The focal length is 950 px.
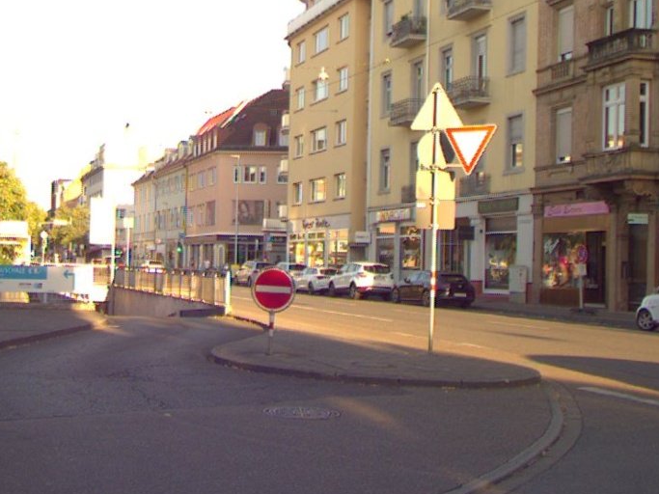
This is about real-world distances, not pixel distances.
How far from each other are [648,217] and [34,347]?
2490 cm

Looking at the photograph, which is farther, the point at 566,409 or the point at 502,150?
the point at 502,150

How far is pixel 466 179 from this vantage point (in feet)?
147

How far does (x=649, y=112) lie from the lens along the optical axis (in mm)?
34011

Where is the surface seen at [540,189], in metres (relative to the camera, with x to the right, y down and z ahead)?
(8.03, -2.16, 39.55)

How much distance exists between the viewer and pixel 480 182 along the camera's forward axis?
4347 cm

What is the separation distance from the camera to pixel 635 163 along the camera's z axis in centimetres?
3359

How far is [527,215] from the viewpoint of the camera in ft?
133

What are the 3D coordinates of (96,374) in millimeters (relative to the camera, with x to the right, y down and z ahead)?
(-2804, 1494, 11174)

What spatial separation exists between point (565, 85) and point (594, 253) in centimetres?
624

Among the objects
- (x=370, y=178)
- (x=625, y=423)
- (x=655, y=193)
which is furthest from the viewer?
(x=370, y=178)

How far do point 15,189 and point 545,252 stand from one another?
37421 millimetres

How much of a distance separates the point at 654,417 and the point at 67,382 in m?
6.20

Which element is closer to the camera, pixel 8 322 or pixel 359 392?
pixel 359 392

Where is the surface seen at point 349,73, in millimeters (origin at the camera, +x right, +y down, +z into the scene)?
(1016, -9839, 57474)

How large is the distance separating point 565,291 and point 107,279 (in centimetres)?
1928

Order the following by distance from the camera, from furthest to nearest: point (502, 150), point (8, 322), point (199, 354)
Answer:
point (502, 150)
point (8, 322)
point (199, 354)

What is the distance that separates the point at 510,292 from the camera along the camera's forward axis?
4075 cm

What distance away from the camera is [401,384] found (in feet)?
38.5

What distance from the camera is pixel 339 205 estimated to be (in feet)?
191

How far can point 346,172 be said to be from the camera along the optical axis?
2260 inches

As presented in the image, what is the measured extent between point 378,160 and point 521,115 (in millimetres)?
13974

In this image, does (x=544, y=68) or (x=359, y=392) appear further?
(x=544, y=68)
